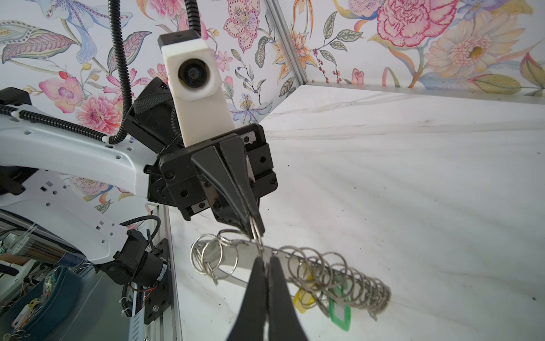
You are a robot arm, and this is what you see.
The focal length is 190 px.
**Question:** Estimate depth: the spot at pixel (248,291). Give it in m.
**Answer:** 0.071 meters

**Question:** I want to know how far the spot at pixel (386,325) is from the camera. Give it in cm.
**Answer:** 23.6 centimeters

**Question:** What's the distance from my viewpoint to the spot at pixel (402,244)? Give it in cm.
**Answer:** 28.0 centimeters

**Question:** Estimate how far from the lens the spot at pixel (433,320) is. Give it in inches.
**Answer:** 8.7 inches

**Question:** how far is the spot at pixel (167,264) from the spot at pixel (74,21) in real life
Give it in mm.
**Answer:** 641 millimeters

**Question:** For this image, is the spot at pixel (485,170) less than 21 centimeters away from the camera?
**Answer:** No

